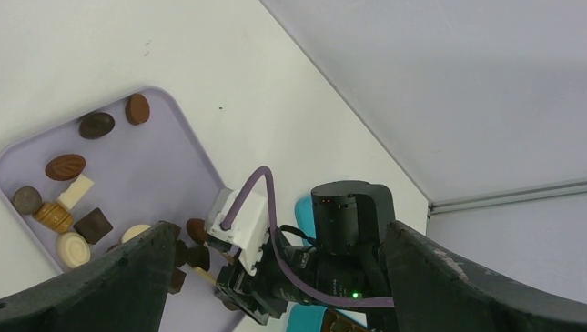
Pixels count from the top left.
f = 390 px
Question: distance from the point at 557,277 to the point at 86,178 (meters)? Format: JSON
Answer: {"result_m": 0.913}

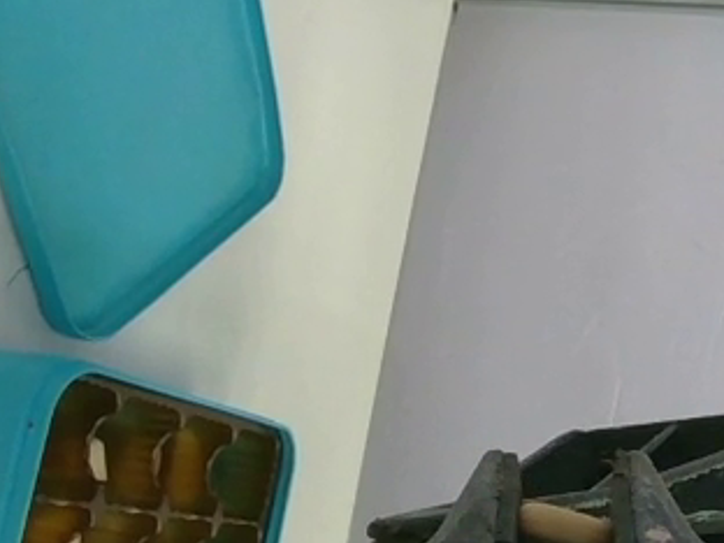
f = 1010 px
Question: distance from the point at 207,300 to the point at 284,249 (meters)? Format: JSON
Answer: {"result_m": 0.083}

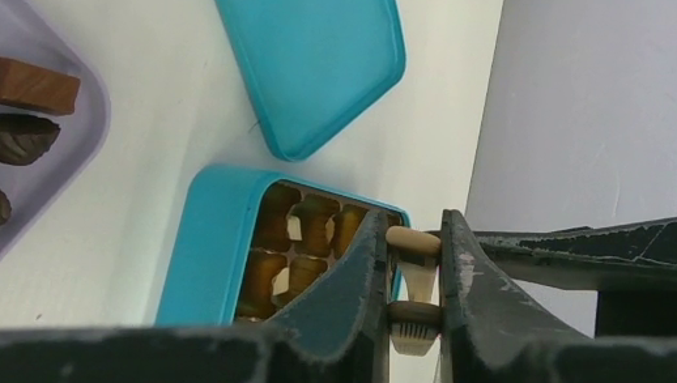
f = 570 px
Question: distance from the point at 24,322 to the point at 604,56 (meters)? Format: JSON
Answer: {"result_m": 0.697}

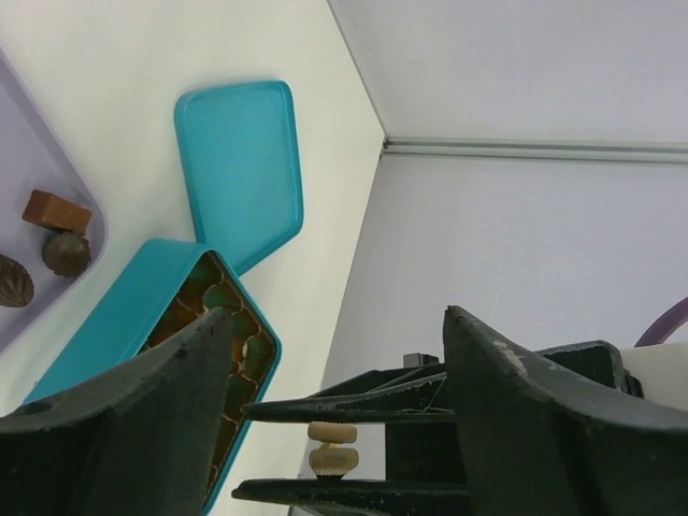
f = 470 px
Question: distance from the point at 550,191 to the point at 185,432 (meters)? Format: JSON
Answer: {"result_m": 0.828}

